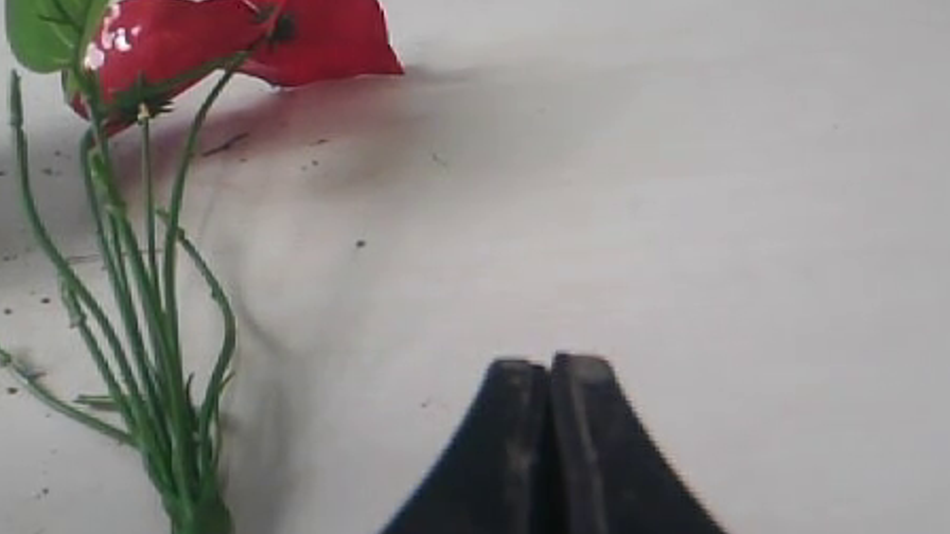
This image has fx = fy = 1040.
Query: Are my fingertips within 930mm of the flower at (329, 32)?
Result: Yes.
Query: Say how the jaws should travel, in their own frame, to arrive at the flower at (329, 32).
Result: Left 108mm, down 54mm, forward 414mm.
